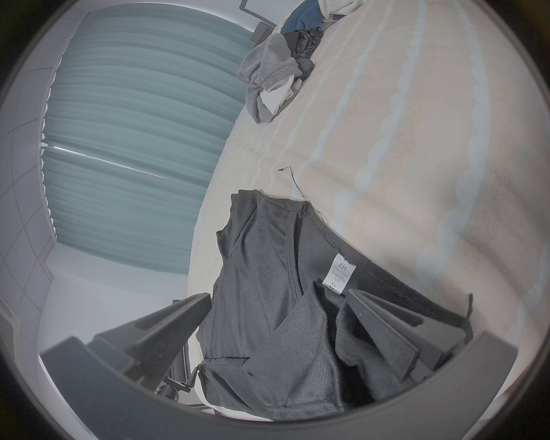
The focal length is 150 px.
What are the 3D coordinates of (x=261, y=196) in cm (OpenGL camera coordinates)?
(-2.1, 3.6, -22.6)

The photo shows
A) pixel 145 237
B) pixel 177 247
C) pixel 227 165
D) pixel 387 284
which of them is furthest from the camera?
pixel 177 247

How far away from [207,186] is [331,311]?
172.2 cm

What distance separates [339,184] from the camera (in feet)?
0.425

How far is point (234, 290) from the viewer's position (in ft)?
0.784

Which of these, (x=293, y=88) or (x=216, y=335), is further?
(x=216, y=335)

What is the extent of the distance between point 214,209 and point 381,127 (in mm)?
661

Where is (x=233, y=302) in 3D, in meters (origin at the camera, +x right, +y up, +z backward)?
(-0.073, -0.146, -0.238)

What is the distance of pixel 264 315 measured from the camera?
0.528 ft

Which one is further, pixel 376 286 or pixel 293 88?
pixel 293 88

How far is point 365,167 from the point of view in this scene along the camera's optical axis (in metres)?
0.112

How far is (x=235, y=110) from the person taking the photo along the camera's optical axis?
1205mm

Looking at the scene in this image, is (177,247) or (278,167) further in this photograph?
(177,247)

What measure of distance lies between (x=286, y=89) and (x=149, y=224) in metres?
2.146

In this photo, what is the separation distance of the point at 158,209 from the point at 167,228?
0.304 meters

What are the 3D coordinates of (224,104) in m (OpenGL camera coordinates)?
(-0.476, 1.095, -1.140)

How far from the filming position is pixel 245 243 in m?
0.240

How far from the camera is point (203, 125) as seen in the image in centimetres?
119.5

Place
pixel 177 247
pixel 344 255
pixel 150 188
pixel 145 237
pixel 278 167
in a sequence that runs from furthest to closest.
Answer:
pixel 177 247
pixel 145 237
pixel 150 188
pixel 278 167
pixel 344 255

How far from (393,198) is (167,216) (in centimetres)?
208.9

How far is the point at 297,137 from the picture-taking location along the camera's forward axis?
210 millimetres

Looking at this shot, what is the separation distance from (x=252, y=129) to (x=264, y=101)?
162mm

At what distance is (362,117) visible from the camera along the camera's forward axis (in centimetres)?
12.1
